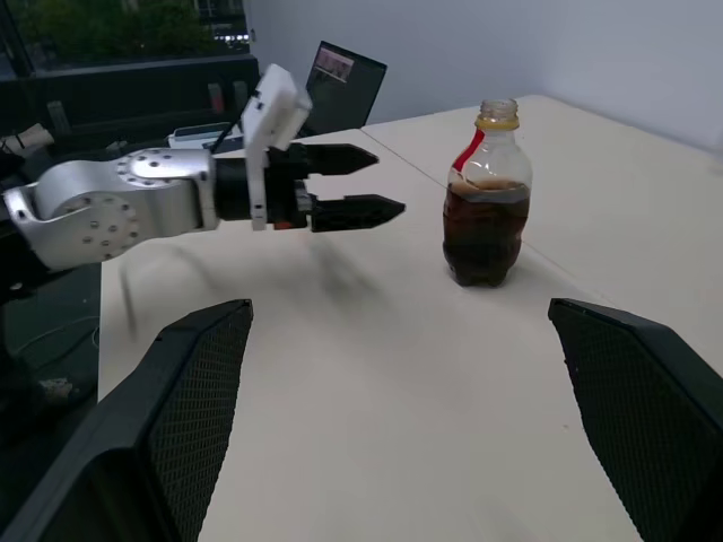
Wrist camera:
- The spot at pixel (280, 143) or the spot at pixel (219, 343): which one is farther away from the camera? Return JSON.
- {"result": "spot at pixel (280, 143)"}
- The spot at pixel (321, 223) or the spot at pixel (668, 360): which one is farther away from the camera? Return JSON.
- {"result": "spot at pixel (321, 223)"}
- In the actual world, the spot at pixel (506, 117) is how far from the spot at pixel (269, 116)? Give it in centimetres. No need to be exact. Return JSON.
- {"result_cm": 17}
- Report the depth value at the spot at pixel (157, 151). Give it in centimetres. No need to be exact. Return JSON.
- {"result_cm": 33}
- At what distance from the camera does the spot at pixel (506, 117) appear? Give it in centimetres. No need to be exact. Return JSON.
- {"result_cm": 32}
